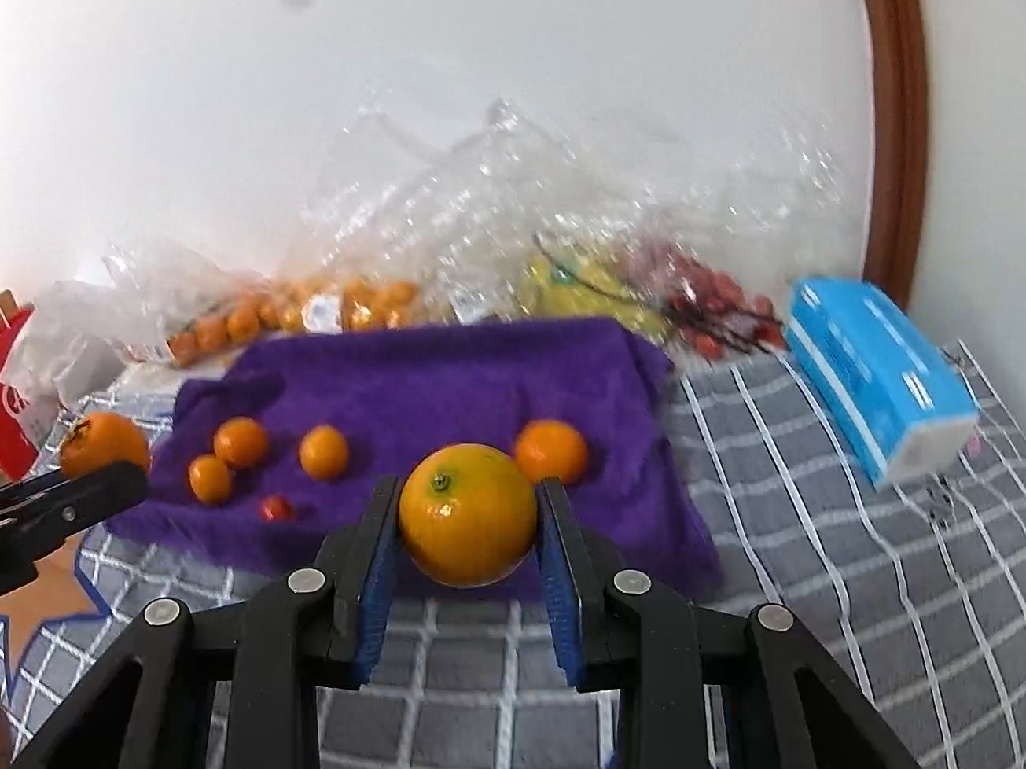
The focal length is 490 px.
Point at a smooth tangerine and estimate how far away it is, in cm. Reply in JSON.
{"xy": [468, 514], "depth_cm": 9.5}
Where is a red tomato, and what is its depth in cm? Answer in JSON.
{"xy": [277, 507], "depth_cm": 26.6}
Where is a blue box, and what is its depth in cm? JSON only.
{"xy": [877, 373], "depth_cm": 21.1}
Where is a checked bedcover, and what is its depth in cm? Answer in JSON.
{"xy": [853, 572], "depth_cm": 17.0}
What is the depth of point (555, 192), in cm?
38.5
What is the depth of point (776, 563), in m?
0.196
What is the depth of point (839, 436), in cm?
24.0
